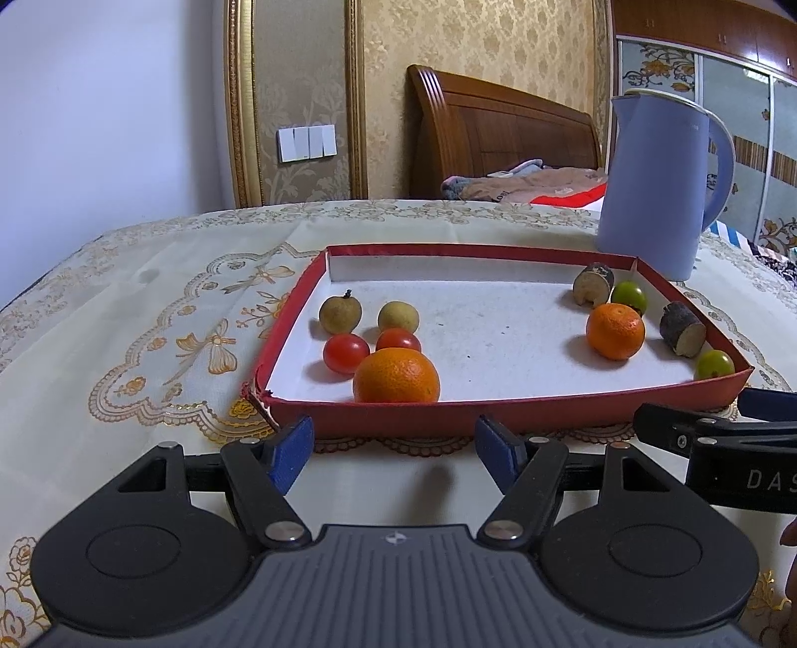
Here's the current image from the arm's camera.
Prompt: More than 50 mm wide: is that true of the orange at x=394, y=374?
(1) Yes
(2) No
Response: 2

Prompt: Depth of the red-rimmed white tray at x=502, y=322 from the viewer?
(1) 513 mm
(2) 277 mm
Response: 2

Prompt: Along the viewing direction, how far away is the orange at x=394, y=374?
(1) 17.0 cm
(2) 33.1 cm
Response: 1

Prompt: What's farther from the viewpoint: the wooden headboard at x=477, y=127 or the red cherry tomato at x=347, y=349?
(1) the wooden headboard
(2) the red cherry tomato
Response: 1

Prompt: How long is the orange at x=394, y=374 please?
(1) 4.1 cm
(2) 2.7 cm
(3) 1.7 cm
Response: 1

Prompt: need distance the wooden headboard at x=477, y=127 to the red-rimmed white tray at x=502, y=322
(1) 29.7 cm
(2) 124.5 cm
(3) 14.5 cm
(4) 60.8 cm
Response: 2

